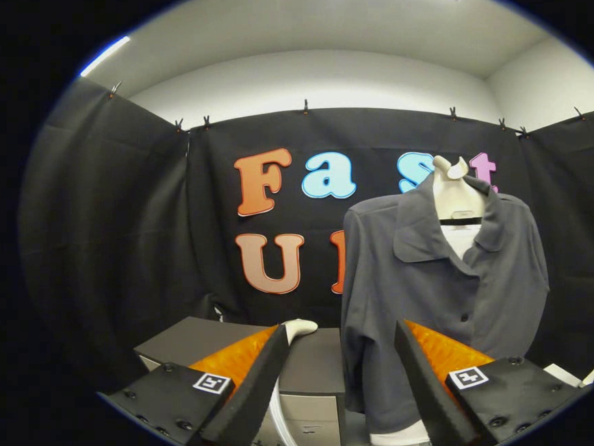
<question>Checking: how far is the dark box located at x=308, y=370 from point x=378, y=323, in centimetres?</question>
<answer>23.2 centimetres</answer>
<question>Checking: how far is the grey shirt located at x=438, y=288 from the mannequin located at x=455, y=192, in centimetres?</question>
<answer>20.8 centimetres</answer>
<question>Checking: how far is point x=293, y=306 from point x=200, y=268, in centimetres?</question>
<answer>52.0 centimetres</answer>
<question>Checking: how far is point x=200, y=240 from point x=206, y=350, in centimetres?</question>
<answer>67.7 centimetres</answer>
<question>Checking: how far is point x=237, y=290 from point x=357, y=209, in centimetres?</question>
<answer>94.6 centimetres</answer>
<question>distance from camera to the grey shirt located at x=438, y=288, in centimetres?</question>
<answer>28.9 centimetres</answer>
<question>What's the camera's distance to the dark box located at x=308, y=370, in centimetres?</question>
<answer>38.3 centimetres</answer>
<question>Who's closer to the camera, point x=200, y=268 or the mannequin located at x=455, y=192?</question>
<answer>The mannequin located at x=455, y=192</answer>
